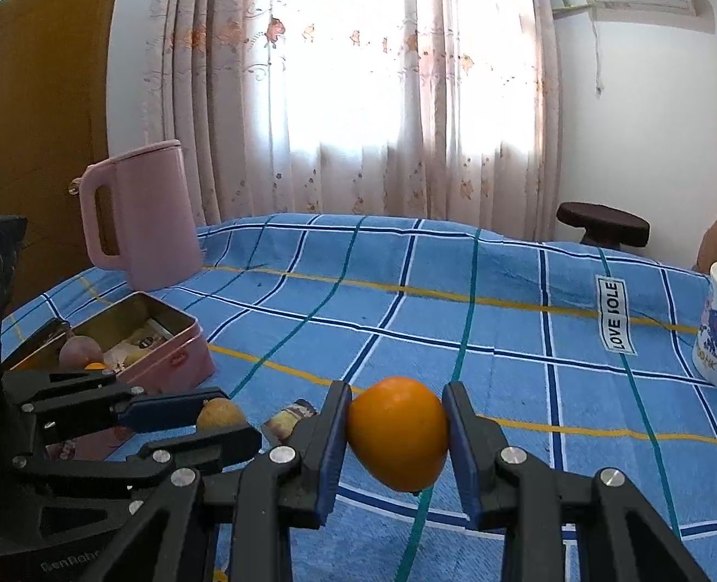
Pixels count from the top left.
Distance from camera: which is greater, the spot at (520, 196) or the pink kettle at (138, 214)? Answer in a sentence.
Out of the spot at (520, 196) and the pink kettle at (138, 214), the one further from the camera is the spot at (520, 196).
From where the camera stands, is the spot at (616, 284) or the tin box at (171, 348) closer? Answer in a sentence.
In the depth comparison of the spot at (616, 284) and the tin box at (171, 348), the closer one is the tin box at (171, 348).
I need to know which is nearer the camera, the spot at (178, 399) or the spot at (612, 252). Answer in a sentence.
Comparing the spot at (178, 399) and the spot at (612, 252), the smaller distance from the camera belongs to the spot at (178, 399).
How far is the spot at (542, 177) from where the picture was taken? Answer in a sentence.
In this image, the depth of the spot at (542, 177) is roughly 1.923 metres.
